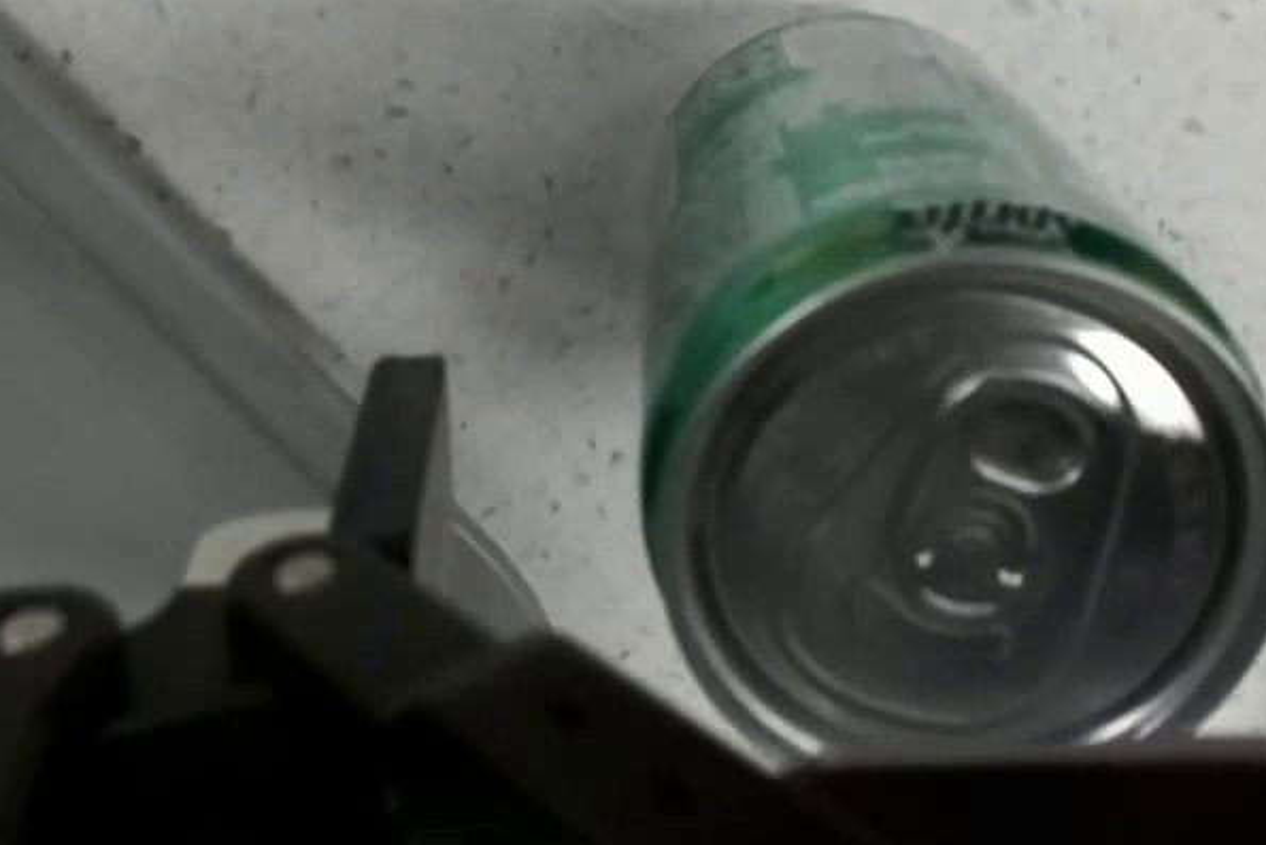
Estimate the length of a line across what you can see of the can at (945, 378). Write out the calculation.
True span ≈ 4.9 cm
Edges: (648, 405), (1239, 353)
Apparent span = √((1239 - 648)² + (405 - 353)²) = 593 px
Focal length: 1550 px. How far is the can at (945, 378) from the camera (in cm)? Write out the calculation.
Distance from the camera = focal length × true span / apparent span = 1550 × 4.9 / 593 = 12.8 cm
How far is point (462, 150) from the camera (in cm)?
23.2
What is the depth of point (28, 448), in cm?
25.0
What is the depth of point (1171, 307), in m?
0.127
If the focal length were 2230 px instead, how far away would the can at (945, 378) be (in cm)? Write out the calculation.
Distance from the camera = focal length × true span / apparent span = 2230 × 4.9 / 593 = 18.4 cm
